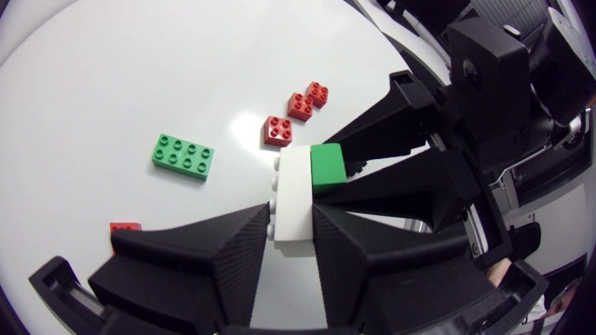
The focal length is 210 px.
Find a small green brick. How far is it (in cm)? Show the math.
Position in the image: (328, 169)
Opposite edges: (311, 170), (345, 165)
Size in pixels = sqrt((345 - 311)**2 + (170 - 165)**2) = 34 px
Physical size ~ 2.1 cm
Depth = focal length * physical size / size in pixels = 210 * 2.1 / 34 = 13.0 cm
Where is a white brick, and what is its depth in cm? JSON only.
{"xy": [293, 201], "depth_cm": 11.8}
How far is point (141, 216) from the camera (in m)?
0.172
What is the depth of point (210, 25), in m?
0.313
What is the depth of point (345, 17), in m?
0.578
